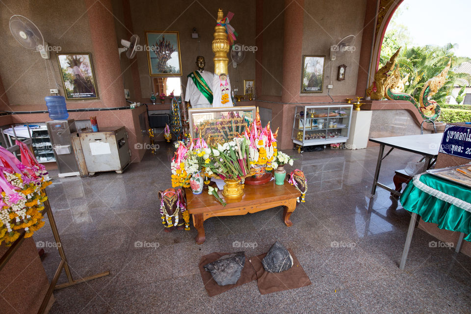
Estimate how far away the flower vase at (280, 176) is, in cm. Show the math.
Endpoints: (280, 164), (280, 185)
True size ≈ 26.7 cm
Apparent size = 185 - 164 = 21 px
Focal length ≈ 220 px
Depth = focal length * true size / apparent size = 220 * 26.7 / 21 = 279.7 cm
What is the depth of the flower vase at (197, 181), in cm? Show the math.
Endpoints: (197, 172), (197, 194)
True size ≈ 26.6 cm
Apparent size = 194 - 172 = 22 px
Depth = focal length * true size / apparent size = 220 * 26.6 / 22 = 266.0 cm
